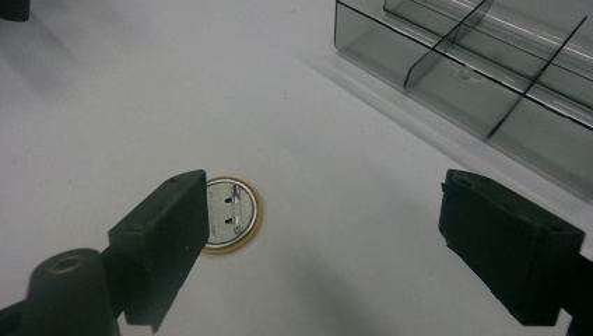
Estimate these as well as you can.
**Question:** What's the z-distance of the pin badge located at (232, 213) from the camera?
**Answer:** 166 mm.

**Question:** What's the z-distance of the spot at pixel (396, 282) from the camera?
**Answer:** 147 mm.

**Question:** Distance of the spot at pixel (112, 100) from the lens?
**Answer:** 213 mm.

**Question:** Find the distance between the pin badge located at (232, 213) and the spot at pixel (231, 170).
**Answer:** 29 mm.

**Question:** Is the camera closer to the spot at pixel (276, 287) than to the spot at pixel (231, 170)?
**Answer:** Yes.

